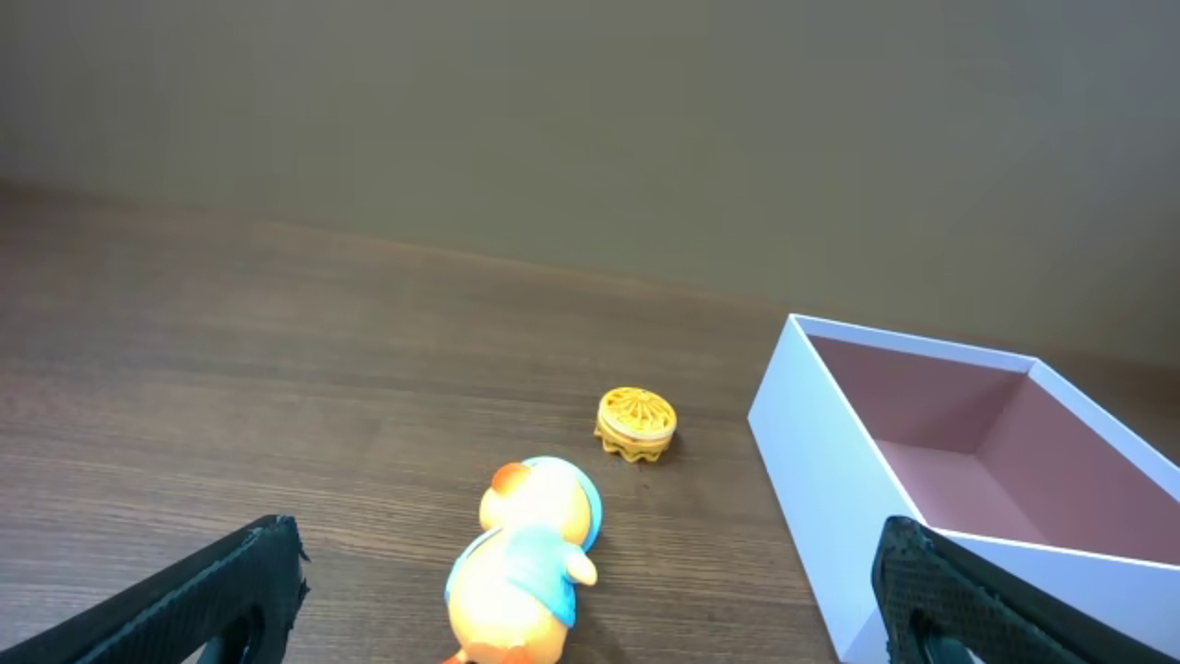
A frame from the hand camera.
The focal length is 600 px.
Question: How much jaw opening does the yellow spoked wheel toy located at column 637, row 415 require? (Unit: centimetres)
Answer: 4.7 cm

